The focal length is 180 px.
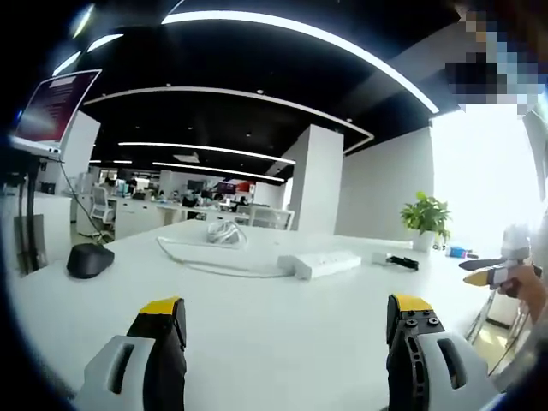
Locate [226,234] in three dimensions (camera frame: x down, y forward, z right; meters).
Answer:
(0.051, 0.505, -0.162)

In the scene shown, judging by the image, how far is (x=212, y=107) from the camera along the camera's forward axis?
275.4cm

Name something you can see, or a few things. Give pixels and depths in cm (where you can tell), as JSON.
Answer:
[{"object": "computer mouse", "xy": [90, 259]}, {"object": "coil", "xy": [224, 234], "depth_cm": 49.9}]

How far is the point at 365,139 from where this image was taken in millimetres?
3257

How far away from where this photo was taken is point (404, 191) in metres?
2.38

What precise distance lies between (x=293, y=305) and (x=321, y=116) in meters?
3.20

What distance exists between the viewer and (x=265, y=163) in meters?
5.42

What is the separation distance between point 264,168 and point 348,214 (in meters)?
3.09

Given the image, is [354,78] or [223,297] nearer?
[223,297]

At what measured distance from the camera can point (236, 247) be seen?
482 mm

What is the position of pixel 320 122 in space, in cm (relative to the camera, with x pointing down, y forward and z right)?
(-175.1, 301.5, 70.9)

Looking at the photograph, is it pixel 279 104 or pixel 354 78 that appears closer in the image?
pixel 354 78

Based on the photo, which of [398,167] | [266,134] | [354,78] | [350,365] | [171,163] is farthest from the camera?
[171,163]

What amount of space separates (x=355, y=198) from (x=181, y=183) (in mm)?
4711

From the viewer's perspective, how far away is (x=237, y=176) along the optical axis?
5.13 m

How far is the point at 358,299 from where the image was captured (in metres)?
0.23

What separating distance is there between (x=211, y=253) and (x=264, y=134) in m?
3.96

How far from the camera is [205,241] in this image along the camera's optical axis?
47.2 cm
